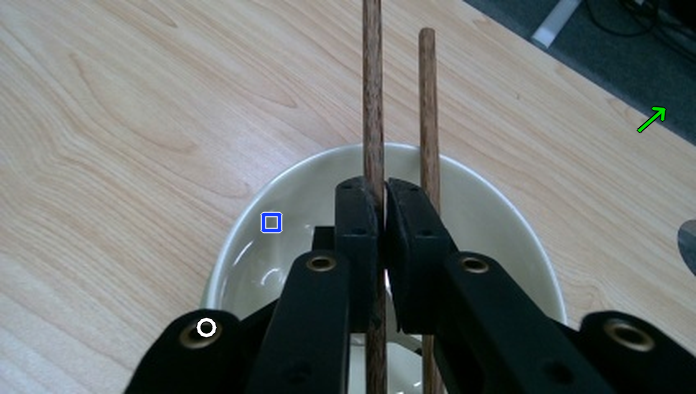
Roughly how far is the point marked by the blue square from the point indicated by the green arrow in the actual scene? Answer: Approximately 161.2 cm
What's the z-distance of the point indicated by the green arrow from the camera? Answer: Approximately 123.7 cm
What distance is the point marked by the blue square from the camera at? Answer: Approximately 13.6 cm
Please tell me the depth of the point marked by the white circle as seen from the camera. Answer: Approximately 6.1 cm
